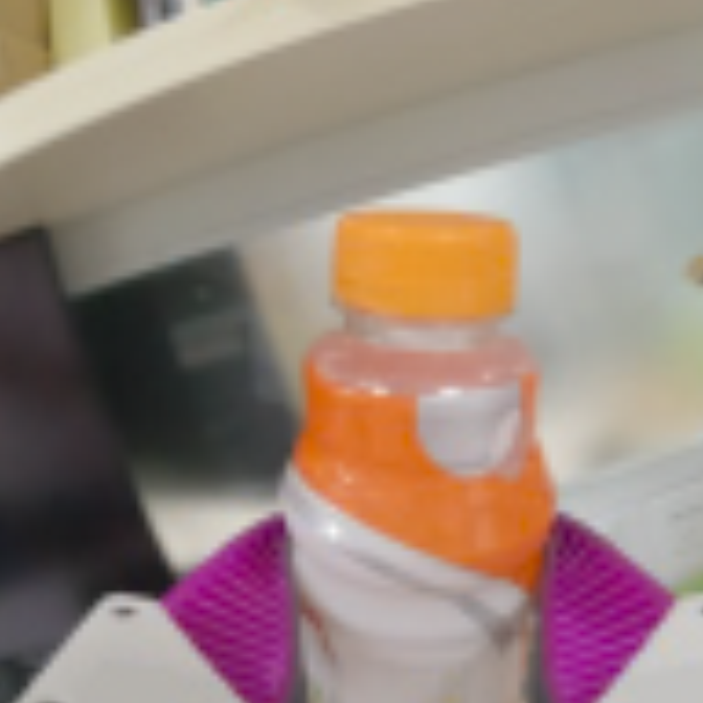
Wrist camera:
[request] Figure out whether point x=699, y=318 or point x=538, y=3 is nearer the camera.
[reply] point x=538, y=3
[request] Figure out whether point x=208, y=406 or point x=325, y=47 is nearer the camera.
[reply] point x=325, y=47
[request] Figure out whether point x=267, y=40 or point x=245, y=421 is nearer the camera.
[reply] point x=267, y=40
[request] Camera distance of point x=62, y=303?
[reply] 0.412 m
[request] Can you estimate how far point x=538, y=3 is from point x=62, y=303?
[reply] 0.353 m
